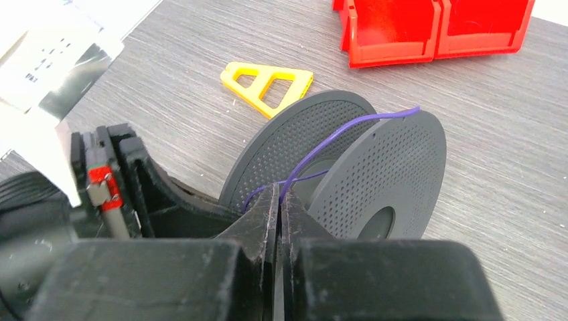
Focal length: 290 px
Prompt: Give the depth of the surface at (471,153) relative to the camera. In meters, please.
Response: 0.376 m

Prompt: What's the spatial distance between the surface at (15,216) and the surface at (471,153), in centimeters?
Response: 44.2 cm

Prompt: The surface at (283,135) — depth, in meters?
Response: 0.201 m

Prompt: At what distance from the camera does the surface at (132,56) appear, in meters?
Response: 0.475 m

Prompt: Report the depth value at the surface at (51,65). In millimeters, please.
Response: 101 mm

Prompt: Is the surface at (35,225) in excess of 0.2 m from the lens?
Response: no

